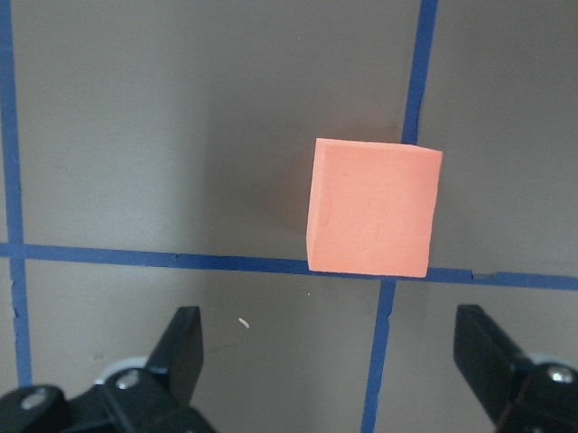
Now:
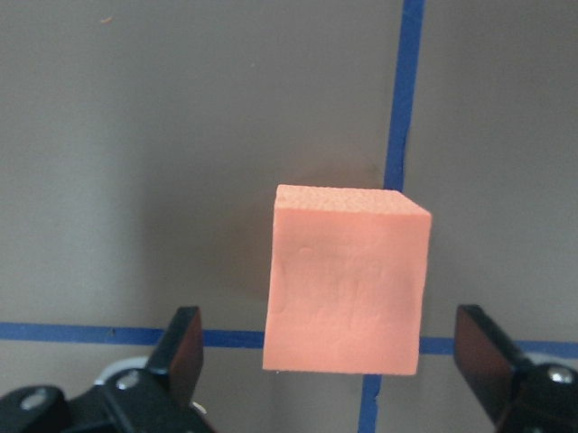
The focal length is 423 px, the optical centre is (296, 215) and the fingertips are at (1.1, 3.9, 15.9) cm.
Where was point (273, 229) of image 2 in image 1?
[313, 169]
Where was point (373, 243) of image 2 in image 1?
[397, 173]
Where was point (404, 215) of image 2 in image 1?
[421, 152]
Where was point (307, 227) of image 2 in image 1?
[347, 160]
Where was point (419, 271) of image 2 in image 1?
[432, 195]
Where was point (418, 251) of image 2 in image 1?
[432, 180]
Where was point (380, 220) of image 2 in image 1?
[403, 155]
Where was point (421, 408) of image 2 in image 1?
[425, 326]
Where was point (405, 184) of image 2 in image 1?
[419, 139]
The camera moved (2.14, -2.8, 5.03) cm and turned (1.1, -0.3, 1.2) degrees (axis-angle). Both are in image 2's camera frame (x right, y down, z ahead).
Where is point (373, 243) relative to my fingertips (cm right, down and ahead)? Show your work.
Same point in image 1: (397, 173)
Lens distortion: small
Without the rotation = (397, 173) rotated by (-1.1, 0.3, -1.2) degrees = (398, 179)
Disparity in y = 179 - 243 = -64 px
Pixels from centre = 179 - 215 = -36 px
Depth = (focal length * move down - pixels from centre * move ahead) / disparity = (423 * (-2.8) - (-36) * 5.03) / (-64) = (-1184.4 - (-181.08)) / (-64) = -1003.32 / (-64) = 15.7 cm
Right of the camera = (x - centre x) * depth / focal length = (373 - 296) * 15.7 / 423 = 2.9 cm
Down from the camera = (y - centre y) * depth / focal length = (243 - 215) * 15.7 / 423 = 1.0 cm
Offset = (right, down, depth) - fingertips = (2.9, 1.0, 15.7) - (1.1, 3.9, 15.9) = (1.8, -2.9, -0.2) cm
Would closing now pinch that exact spot? no
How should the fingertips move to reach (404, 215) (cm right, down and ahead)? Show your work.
Same point in image 1: (421, 152)
Lens distortion: small
Without the rotation = (421, 152) rotated by (-1.1, 0.3, -1.2) degrees = (422, 158)
Disparity in y = 158 - 215 = -57 px
Pixels from centre = 158 - 215 = -57 px
Depth = (focal length * move down - pixels from centre * move ahead) / disparity = (423 * (-2.8) - (-57) * 5.03) / (-57) = (-1184.4 - (-286.71)) / (-57) = -897.69 / (-57) = 15.7 cm
Right of the camera = (x - centre x) * depth / focal length = (404 - 296) * 15.7 / 423 = 4.0 cm
Down from the camera = (y - centre y) * depth / focal length = (215 - 215) * 15.7 / 423 = 0.0 cm
Offset = (right, down, depth) - fingertips = (4.0, 0.0, 15.7) - (1.1, 3.9, 15.9) = (2.9, -3.9, -0.2) cm
Would closing now pinch that exact spot? no
